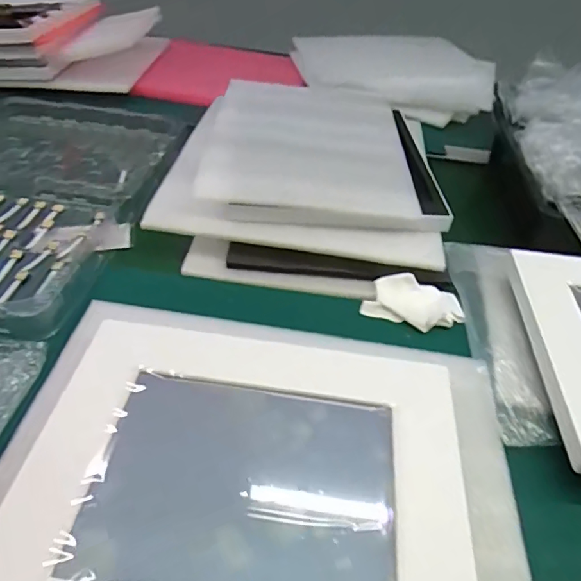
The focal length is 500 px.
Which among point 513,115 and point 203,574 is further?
point 513,115

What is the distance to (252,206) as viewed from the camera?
53.5cm

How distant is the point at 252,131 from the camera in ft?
2.020

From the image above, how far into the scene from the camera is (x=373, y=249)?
53.4 cm

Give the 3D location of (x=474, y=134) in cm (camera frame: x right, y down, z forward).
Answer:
(31.9, -27.0, 86.4)

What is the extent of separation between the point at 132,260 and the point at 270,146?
21.1 cm

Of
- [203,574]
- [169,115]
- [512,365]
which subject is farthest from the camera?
[169,115]

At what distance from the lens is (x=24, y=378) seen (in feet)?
1.347

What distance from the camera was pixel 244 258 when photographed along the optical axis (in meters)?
0.546

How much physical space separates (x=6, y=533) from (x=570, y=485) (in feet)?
1.298

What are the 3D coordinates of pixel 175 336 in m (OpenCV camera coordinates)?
(-0.100, 0.040, 0.432)

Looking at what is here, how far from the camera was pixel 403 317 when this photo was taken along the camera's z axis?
506 millimetres

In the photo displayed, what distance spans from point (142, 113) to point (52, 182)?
0.237 metres

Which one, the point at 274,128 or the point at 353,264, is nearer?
the point at 353,264

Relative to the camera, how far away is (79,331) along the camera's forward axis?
0.449 metres

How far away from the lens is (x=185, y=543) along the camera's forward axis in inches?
12.21

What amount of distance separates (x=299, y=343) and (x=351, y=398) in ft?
0.242

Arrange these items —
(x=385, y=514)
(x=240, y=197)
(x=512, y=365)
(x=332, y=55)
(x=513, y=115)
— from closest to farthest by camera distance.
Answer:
(x=385, y=514) → (x=512, y=365) → (x=240, y=197) → (x=513, y=115) → (x=332, y=55)

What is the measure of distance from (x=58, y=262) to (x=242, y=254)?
195mm

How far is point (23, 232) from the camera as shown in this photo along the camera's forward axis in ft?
1.834

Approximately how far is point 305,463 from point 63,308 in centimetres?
27.0

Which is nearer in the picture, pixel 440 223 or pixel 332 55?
pixel 440 223

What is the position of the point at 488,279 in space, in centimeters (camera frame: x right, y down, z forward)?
(21.4, -1.2, 54.0)
